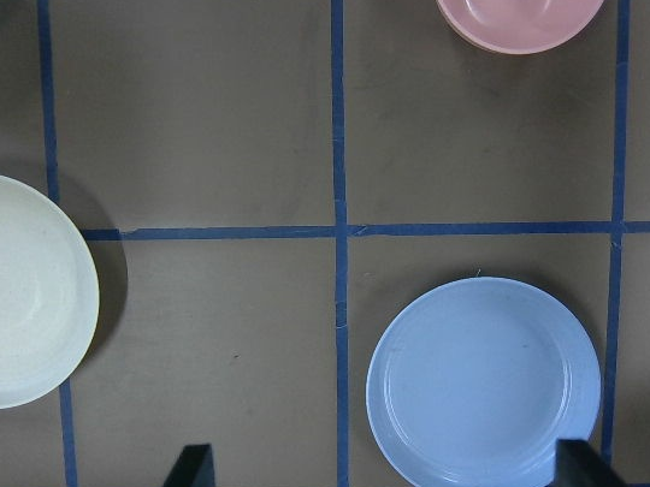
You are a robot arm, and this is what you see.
Q1. What distance is the point at (236,118) from the camera at? Give it in inches.
A1. 18.7 in

Q2. Tell me if the white plate at (12,290) is nearer to the camera than 30 in. (yes/no)
A2. yes

Q3. Find the distance between the blue plate at (482,391) and the camera. Give it in inches.
A3. 19.3 in

Q4. I'm checking: the point at (574,205) further than 9 in from the camera? (yes/no)
A4. yes

Q5. distance camera the point at (503,348)
Give it in inches.
A5. 19.1 in

Q6. The blue plate at (482,391) to the white plate at (12,290), how far? Give it in inches.
A6. 16.4 in

Q7. Is the point at (642,95) less than 30 in out from the lens? (yes/no)
A7. yes

